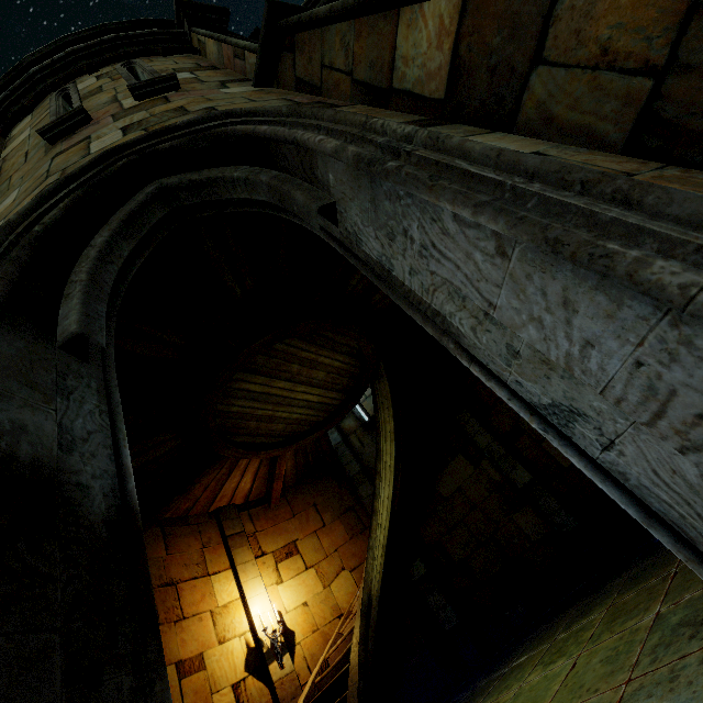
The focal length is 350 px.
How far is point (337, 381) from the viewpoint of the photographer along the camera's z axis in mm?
7652

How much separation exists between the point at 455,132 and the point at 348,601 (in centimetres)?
944

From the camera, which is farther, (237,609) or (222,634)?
(237,609)

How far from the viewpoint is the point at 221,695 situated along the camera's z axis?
6.09 m

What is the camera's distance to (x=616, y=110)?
1.40 meters

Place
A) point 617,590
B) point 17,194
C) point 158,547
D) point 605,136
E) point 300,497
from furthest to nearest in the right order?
point 300,497 → point 158,547 → point 617,590 → point 17,194 → point 605,136

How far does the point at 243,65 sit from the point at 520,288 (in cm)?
518

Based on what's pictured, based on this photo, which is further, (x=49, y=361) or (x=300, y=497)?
(x=300, y=497)

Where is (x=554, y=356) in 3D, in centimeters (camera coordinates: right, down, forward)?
(60, 1, 105)

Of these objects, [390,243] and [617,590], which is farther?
[617,590]

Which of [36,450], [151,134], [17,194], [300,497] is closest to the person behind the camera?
[36,450]

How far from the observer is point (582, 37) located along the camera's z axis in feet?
4.65

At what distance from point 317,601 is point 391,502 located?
3.13 m

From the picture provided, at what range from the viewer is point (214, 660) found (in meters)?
6.43

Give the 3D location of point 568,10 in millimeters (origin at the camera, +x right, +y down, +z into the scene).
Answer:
(881, -1385, 1428)

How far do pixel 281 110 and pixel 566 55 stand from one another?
4.72ft

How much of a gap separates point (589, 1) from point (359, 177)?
1.08 meters

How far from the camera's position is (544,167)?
1.00m

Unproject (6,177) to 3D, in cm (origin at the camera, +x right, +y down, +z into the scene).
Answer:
(-388, -196, 395)

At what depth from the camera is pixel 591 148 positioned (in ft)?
4.95

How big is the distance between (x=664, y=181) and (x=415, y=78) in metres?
1.65

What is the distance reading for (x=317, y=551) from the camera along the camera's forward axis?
8.89 m

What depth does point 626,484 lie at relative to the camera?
1021 mm
